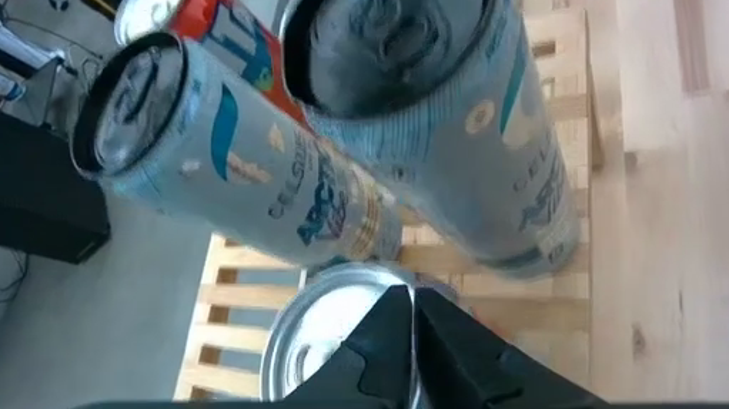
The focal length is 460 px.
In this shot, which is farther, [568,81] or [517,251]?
[568,81]

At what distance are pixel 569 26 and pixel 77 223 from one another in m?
2.266

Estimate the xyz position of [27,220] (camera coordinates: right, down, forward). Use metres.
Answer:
(-1.378, 0.065, 1.887)

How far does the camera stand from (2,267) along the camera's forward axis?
2418 mm

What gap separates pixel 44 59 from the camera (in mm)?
2934

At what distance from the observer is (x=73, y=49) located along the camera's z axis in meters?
3.048

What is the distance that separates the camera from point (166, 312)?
1799 millimetres

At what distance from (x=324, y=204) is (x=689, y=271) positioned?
0.289 metres

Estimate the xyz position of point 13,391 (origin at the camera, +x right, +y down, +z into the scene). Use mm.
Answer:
(-1648, 878, 2126)

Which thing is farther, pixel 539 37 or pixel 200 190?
pixel 539 37

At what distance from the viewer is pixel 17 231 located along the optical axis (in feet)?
6.250

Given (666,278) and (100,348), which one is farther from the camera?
(100,348)

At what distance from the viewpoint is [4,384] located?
218.0 centimetres

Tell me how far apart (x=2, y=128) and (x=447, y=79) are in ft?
8.376

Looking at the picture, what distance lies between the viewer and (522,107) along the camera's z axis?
11.1cm

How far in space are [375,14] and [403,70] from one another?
1.7cm

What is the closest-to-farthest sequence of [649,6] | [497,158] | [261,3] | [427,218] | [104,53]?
[497,158], [427,218], [649,6], [261,3], [104,53]

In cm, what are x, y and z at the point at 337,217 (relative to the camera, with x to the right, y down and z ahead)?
(-1.2, 0.6, 20.2)

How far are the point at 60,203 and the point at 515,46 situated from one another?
2.380 metres

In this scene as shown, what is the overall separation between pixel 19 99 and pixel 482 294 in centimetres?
359.6

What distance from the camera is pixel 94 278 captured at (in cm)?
211.0

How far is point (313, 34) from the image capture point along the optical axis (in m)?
0.115

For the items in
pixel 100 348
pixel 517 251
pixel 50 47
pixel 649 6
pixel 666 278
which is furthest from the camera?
pixel 50 47
